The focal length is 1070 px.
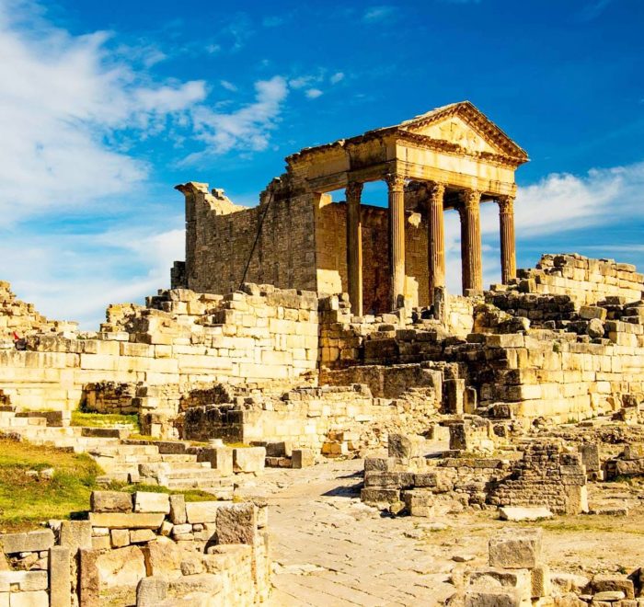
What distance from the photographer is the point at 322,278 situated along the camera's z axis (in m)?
39.4

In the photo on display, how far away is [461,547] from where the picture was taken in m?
11.3

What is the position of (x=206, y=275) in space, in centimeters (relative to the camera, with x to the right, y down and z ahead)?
(-476, -116, 4412)

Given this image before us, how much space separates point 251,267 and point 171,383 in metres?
19.2

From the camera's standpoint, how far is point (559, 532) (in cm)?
1189

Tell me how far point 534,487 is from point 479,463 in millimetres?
1739

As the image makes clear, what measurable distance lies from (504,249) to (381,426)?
22.9 m

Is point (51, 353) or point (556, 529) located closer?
point (556, 529)

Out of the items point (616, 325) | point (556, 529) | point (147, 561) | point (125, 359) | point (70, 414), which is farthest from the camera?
point (616, 325)

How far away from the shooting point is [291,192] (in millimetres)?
41062

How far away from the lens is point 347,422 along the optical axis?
792 inches

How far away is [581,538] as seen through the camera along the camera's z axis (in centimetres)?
1153

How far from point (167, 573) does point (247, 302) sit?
16.0 m

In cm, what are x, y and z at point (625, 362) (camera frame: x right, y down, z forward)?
(759, 149, 2680)

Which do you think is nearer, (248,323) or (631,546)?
(631,546)

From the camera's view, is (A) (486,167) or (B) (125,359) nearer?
(B) (125,359)

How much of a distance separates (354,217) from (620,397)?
15648mm

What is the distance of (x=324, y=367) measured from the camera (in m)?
27.4

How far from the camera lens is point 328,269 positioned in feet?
131

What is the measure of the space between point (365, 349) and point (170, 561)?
55.4 ft

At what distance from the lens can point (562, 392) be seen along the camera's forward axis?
77.3ft

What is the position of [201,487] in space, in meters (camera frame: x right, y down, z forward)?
(-1.48, 2.28, 13.21)

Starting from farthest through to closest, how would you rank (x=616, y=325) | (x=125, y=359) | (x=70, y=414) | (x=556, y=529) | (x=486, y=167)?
(x=486, y=167), (x=616, y=325), (x=125, y=359), (x=70, y=414), (x=556, y=529)
